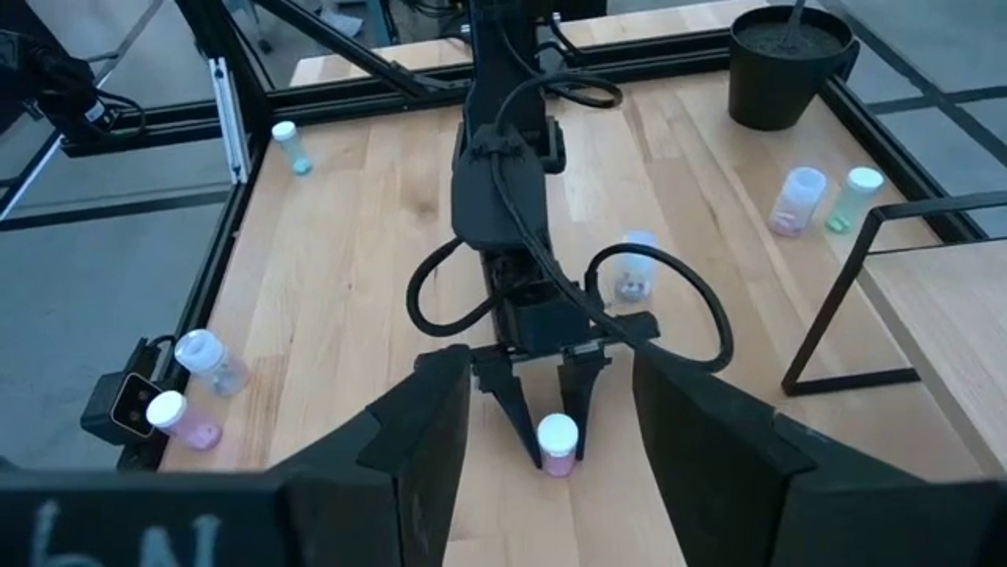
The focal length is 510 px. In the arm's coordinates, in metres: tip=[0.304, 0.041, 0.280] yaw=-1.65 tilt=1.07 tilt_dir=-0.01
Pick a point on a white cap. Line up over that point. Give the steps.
White cap: at (557, 427)
Spot straight below the gripper: below the picture
Error right in the picture ≈ -0.003 m
Error up in the picture ≈ 0.091 m
Picture right, in the arm's axes = (cos(yaw), sin(yaw)) = (cos(-1.65), sin(-1.65)) = (-0.079, -0.997)
Picture up, in the arm's axes = (-sin(yaw), cos(yaw)) = (0.997, -0.079)
Move = error right × picture right + error up × picture up = -0.003 × (-0.079, -0.997) + 0.091 × (0.997, -0.079) = (0.091, -0.004) m
Goal = tip + move = (0.304, 0.041) + (0.091, -0.004) = (0.395, 0.037) m
Length of the move = √(0.091² + (-0.004)²) = 0.091 m
Lined up before moving (within 0.02 m)? 0.091 ≥ 0.02, so no
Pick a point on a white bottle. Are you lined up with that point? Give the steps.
White bottle: at (803, 194)
Spot straight below the gripper: below the picture
Error right in the picture ≈ 0.233 m
Error up in the picture ≈ 0.300 m
Picture right, in the arm's axes = (cos(yaw), sin(yaw)) = (cos(-1.65), sin(-1.65)) = (-0.079, -0.997)
Picture up, in the arm's axes = (-sin(yaw), cos(yaw)) = (0.997, -0.079)
Move = error right × picture right + error up × picture up = 0.233 × (-0.079, -0.997) + 0.300 × (0.997, -0.079) = (0.281, -0.256) m
Goal = tip + move = (0.304, 0.041) + (0.281, -0.256) = (0.585, -0.215) m
Length of the move = √(0.281² + (-0.256)²) = 0.380 m
Lined up (within 0.02 m)? 0.380 ≥ 0.02, so no
